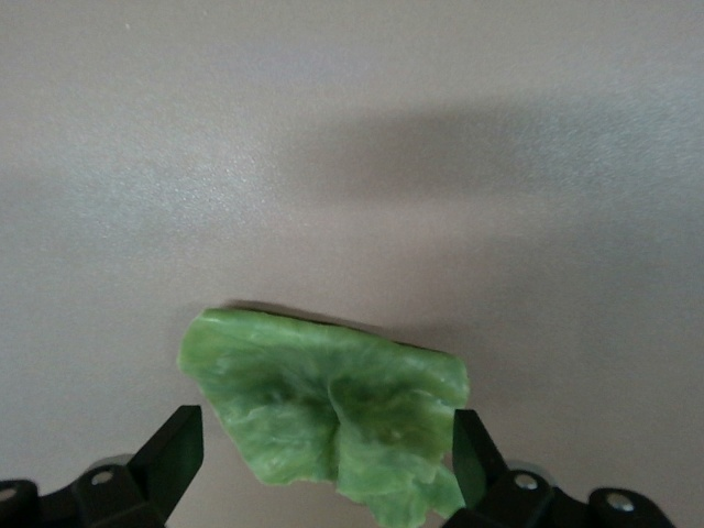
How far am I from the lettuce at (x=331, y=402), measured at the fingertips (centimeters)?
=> 1.6 cm
